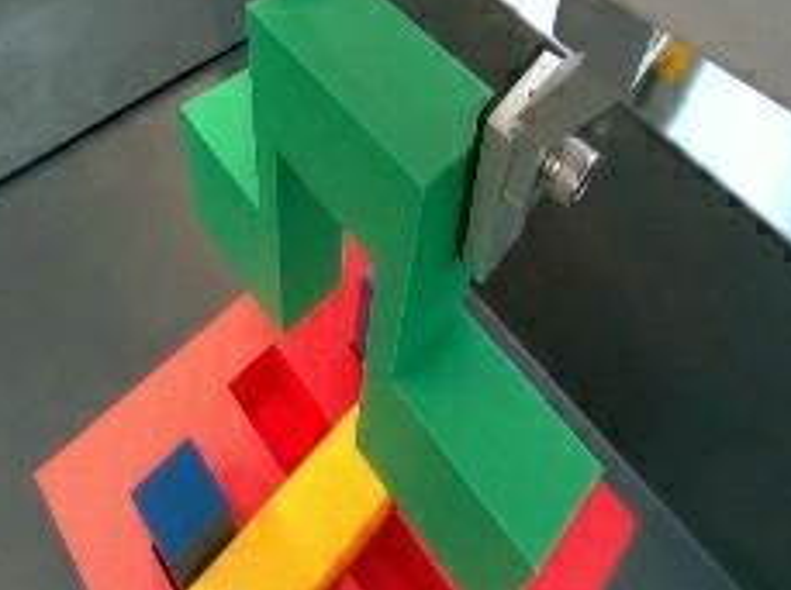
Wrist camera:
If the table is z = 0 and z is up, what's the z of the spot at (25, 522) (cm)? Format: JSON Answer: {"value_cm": 0.0}
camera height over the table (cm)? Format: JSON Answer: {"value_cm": 33.9}
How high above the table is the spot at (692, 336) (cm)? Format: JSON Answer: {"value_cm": 8.5}
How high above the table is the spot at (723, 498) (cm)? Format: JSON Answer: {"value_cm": 3.3}
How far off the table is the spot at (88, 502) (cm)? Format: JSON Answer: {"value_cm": 5.4}
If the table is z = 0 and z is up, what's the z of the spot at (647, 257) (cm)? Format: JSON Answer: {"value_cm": 9.9}
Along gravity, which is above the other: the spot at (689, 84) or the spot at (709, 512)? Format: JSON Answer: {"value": "spot at (689, 84)"}
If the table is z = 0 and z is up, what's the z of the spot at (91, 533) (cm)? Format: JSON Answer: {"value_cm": 5.3}
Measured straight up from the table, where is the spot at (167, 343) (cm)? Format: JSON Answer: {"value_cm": 0.0}
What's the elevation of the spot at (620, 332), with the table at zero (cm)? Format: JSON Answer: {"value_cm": 5.5}
